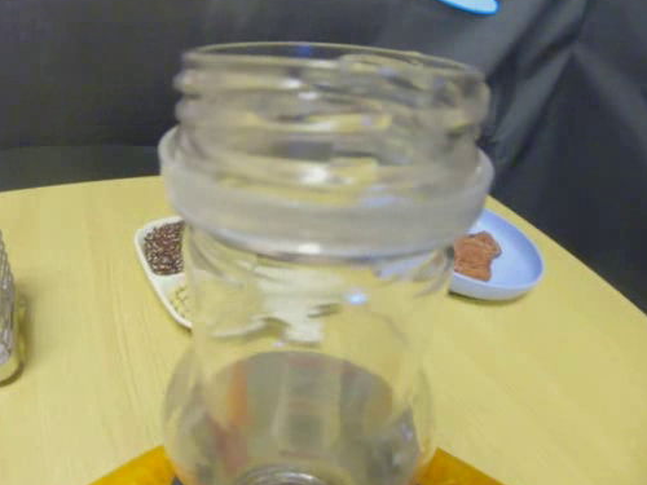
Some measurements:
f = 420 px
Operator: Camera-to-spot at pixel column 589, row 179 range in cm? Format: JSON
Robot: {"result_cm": 88.5}
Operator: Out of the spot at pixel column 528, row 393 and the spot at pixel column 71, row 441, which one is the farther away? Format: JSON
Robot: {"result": "spot at pixel column 528, row 393"}
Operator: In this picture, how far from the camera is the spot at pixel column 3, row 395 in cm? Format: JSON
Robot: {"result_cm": 17.8}
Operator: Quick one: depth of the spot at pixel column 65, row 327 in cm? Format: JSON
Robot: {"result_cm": 23.9}
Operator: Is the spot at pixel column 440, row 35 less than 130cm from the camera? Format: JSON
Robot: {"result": true}
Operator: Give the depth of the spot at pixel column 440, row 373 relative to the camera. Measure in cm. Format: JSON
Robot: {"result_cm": 28.1}
